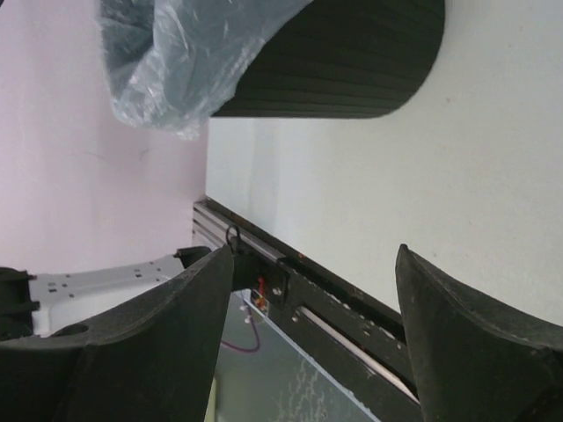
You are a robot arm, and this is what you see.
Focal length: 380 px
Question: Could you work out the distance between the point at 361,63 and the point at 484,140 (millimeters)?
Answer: ~139 mm

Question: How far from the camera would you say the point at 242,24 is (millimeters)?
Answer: It's about 228 mm away.

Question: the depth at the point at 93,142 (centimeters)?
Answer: Looks like 79.0 cm.

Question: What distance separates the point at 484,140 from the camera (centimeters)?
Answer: Maybe 34.2 cm.

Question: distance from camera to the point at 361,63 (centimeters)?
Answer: About 31.9 cm.

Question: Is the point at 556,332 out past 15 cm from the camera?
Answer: nope

